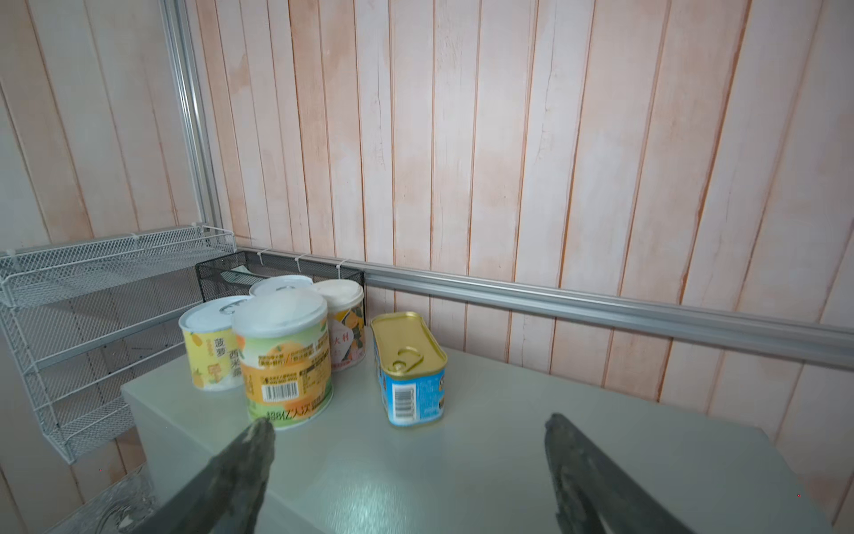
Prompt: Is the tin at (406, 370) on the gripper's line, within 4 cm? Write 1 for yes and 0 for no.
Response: 0

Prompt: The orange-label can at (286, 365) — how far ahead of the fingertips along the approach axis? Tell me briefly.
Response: 11.1 cm in the pointing direction.

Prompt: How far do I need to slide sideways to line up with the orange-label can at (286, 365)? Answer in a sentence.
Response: I'd say 9.0 cm to the left.

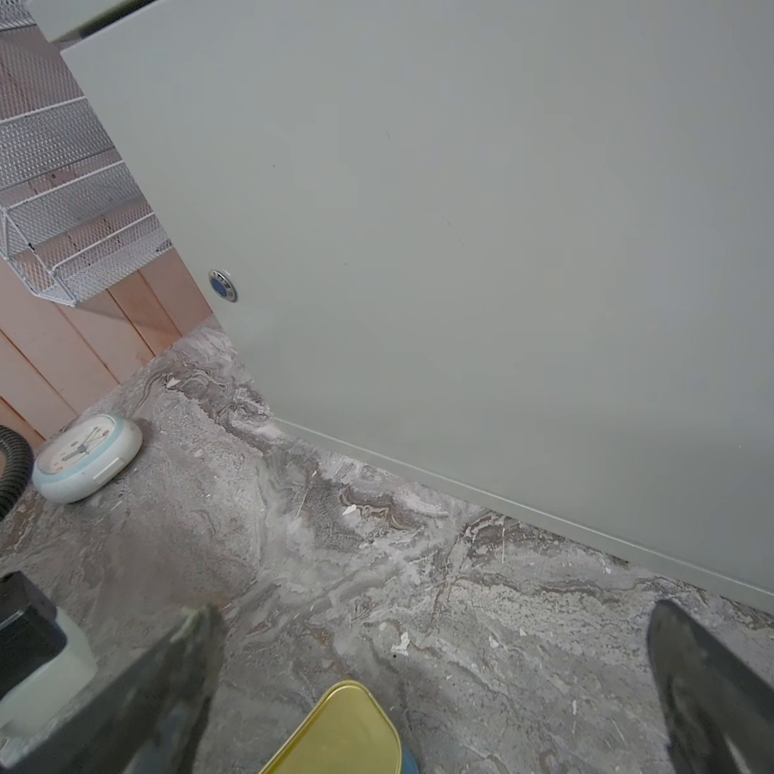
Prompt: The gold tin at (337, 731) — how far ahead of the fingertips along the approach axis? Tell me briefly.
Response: 5.8 cm in the pointing direction.

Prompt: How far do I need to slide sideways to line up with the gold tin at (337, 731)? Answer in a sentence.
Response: I'd say 4.4 cm to the left.

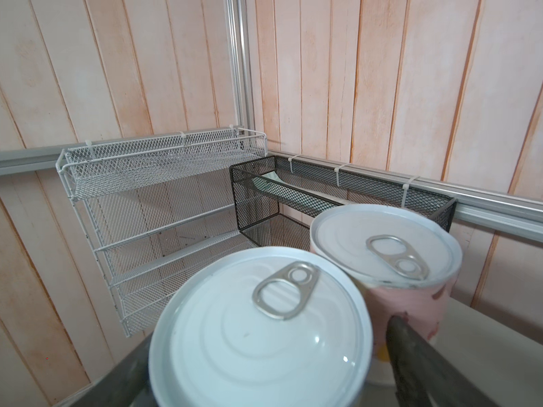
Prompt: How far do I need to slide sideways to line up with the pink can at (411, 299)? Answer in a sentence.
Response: I'd say 5.6 cm to the right.

